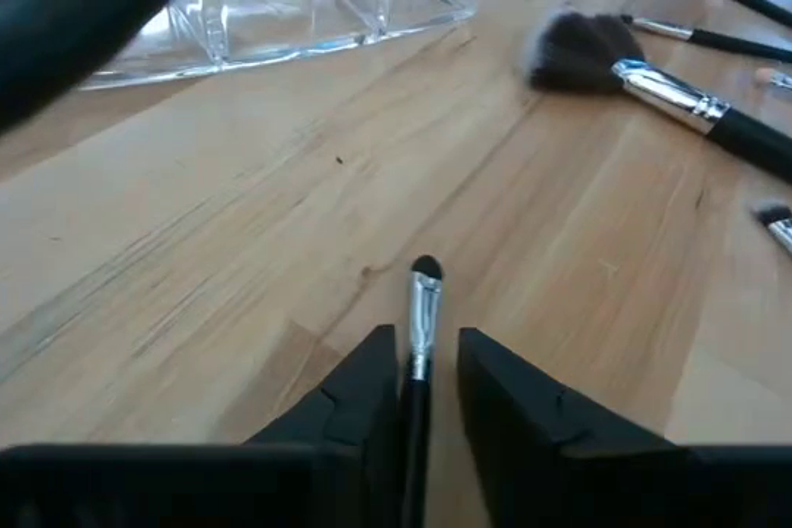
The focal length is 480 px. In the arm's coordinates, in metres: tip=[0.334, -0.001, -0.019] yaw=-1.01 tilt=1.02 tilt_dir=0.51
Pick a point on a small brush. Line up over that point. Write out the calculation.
Small brush: at (427, 269)
Spot straight below the gripper: (429, 353)
Error right in the image ~ 0.000 m
Error up in the image ~ 0.025 m
Image right, in the arm's axes = (cos(yaw), sin(yaw)) = (cos(-1.01), sin(-1.01)) = (0.532, -0.847)
Image up, in the arm's axes = (-sin(yaw), cos(yaw)) = (0.847, 0.532)
Move = error right * image right + error up * image up = 0.000 * (0.532, -0.847) + 0.025 * (0.847, 0.532) = (0.021, 0.013) m
Goal = tip + move = (0.334, -0.001) + (0.021, 0.013) = (0.355, 0.012) m
Distance to move = sqrt(0.021**2 + 0.013**2) = 0.025 m
Lined up already (within 0.02 m)? 0.025 >= 0.02, so no
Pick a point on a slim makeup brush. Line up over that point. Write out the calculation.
Slim makeup brush: at (772, 78)
Spot straight below the gripper: (429, 353)
Error right in the image ~ 0.165 m
Error up in the image ~ 0.147 m
Image right, in the arm's axes = (cos(yaw), sin(yaw)) = (cos(-1.01), sin(-1.01)) = (0.532, -0.847)
Image up, in the arm's axes = (-sin(yaw), cos(yaw)) = (0.847, 0.532)
Move = error right * image right + error up * image up = 0.165 * (0.532, -0.847) + 0.147 * (0.847, 0.532) = (0.212, -0.062) m
Goal = tip + move = (0.334, -0.001) + (0.212, -0.062) = (0.546, -0.063) m
Distance to move = sqrt(0.212**2 + (-0.062)**2) = 0.221 m
Lined up already (within 0.02 m)? 0.221 >= 0.02, so no
